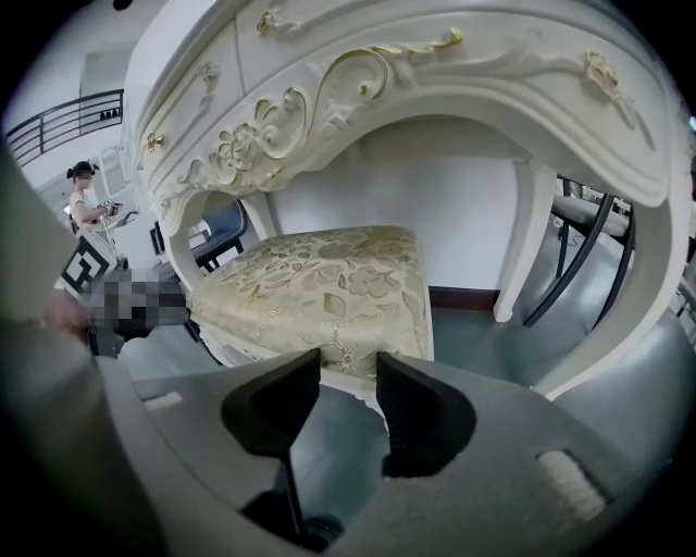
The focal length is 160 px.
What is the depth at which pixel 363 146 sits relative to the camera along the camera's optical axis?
0.40m

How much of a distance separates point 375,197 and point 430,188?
0.543 feet

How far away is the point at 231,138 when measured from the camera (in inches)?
4.13

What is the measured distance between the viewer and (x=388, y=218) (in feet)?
1.67

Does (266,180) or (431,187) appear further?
(431,187)

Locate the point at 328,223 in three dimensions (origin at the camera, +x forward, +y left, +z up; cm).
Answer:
(60.1, 7.3, 19.4)

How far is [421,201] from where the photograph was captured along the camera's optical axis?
1.453 ft

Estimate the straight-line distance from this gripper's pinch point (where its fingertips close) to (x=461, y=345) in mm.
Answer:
557

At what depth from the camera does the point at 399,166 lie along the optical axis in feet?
1.34

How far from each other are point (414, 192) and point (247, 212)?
61.7 centimetres

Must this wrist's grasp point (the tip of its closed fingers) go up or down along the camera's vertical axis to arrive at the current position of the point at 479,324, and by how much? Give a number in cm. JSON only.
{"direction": "down", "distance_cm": 13.1}

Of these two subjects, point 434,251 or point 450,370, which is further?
point 434,251

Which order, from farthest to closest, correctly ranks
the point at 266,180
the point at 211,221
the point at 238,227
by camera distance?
the point at 211,221 → the point at 238,227 → the point at 266,180

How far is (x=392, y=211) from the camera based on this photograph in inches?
19.46

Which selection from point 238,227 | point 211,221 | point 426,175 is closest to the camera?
point 426,175

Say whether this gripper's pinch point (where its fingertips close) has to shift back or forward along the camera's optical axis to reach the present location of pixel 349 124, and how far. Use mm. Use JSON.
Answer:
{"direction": "back", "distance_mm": 25}

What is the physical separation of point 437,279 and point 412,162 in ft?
1.32

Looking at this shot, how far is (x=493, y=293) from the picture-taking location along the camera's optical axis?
0.49 metres

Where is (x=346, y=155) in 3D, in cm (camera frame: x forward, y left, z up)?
(43.4, 0.6, 36.3)

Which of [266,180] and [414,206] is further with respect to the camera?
[414,206]

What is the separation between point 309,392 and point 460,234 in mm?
557

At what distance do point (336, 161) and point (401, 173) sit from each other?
20.4 cm

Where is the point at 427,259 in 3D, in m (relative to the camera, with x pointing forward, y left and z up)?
(0.540, -0.277, 0.054)

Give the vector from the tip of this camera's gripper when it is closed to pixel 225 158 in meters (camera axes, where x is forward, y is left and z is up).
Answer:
(0.012, 0.113, 0.167)

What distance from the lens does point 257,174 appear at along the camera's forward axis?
4.79 inches

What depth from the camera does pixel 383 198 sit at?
48.0cm

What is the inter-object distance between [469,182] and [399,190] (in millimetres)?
201
